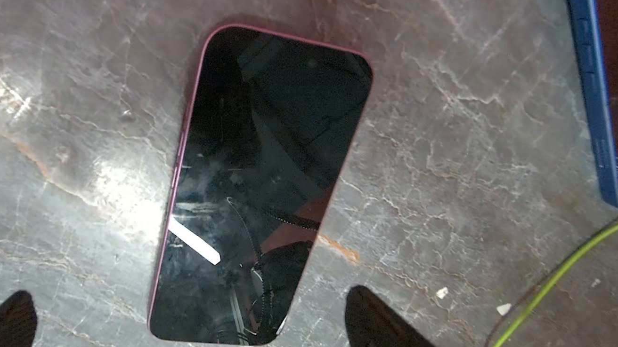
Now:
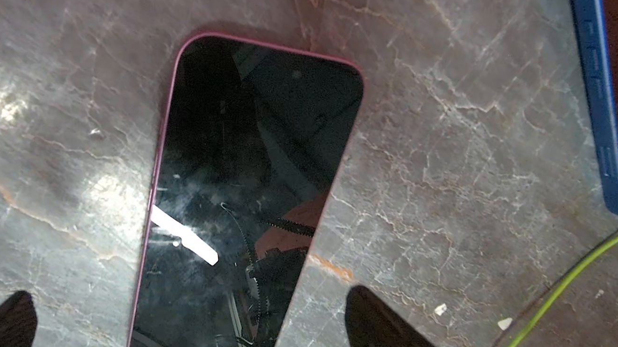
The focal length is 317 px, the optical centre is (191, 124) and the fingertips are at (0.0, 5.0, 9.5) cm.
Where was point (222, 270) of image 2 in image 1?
[238, 246]
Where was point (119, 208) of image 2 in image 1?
[145, 185]
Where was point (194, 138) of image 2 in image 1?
[217, 119]
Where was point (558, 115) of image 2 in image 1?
[555, 108]
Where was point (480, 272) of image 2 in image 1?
[480, 258]
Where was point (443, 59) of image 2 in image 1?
[447, 53]
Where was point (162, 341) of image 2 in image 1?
[181, 311]
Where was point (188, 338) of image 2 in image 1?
[205, 309]
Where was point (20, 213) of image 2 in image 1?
[55, 187]
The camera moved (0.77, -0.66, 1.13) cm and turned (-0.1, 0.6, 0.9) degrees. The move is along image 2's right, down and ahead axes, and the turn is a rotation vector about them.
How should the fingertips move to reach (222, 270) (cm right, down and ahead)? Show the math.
Same point in image 1: (238, 246)
Lens distortion: small
Without the rotation = (238, 246) rotated by (0.1, -0.6, -0.9) degrees = (236, 244)
Parallax in y = 244 - 270 = -26 px
Pixels from centre = 244 - 124 = 120 px
Depth = (focal length * move down - pixels from centre * move ahead) / parallax = (317 * (-0.66) - 120 * 1.13) / (-26) = (-209.22 - 135.6) / (-26) = -344.82 / (-26) = 13.3 cm
Right of the camera: about 1.3 cm
Down from the camera: about 5.8 cm
Offset = (right, down, depth) - fingertips = (1.3, 5.8, 13.3) - (0.0, 5.0, 9.5) = (1.3, 0.8, 3.8) cm
Between the fingers? no
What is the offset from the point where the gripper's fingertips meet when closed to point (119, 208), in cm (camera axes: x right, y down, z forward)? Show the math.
Same point in image 1: (145, 185)
Lens distortion: small
Without the rotation = (145, 185) rotated by (0.1, -0.6, -0.9) degrees = (143, 185)
Parallax in x = 143 - 119 = 24 px
Pixels from centre = 143 - 191 = -48 px
Depth = (focal length * move right - pixels from centre * move ahead) / parallax = (317 * 0.77 - (-48) * 1.13) / 24 = (244.09 - (-54.24)) / 24 = 298.33 / 24 = 12.4 cm
Right of the camera: about -2.8 cm
Down from the camera: about 3.1 cm
Offset = (right, down, depth) - fingertips = (-2.8, 3.1, 12.4) - (0.0, 5.0, 9.5) = (-2.8, -1.9, 2.9) cm
Between the fingers? no
